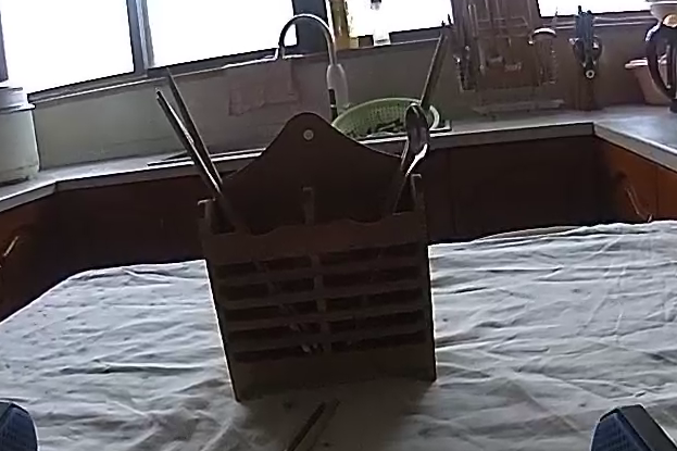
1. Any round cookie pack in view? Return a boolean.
False
